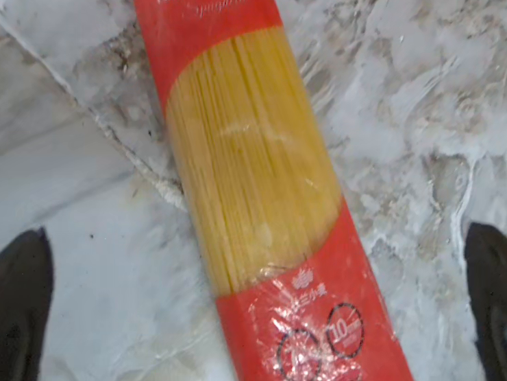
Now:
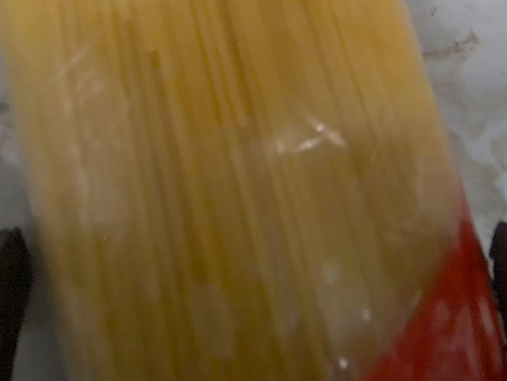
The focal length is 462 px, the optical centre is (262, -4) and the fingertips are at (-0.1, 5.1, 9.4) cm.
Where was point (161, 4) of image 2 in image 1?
[241, 132]
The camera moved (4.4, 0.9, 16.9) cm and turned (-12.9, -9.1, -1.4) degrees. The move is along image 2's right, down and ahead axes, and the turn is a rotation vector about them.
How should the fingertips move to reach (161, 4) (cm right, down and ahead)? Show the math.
Match in image 1: (241, 132)
Lens distortion: small
Without the rotation = (241, 132) rotated by (12.9, 9.1, 1.4) degrees = (312, 25)
Shift in x = 312 − 161 = 151 px
Pixels from centre = 312 − 262 = 50 px
Depth = (focal length × move right − pixels from centre × move ahead) / shift = (462 × 4.4 − 50 × 16.9) / 151 = (2032.8 − 845) / 151 = 1187.8 / 151 = 7.9 cm
Right of the camera = (x − centre x) × depth / focal length = (161 − 262) × 7.9 / 462 = -1.7 cm
Down from the camera = (y − centre y) × depth / focal length = (4 − (-4)) × 7.9 / 462 = 0.1 cm
From the fingertips = (right, down, depth) − fingertips = (-1.7, 0.1, 7.9) − (-0.1, 5.1, 9.4) = (-1.6, -5.0, -1.5) cm
Would closing now pinch that exact spot? no
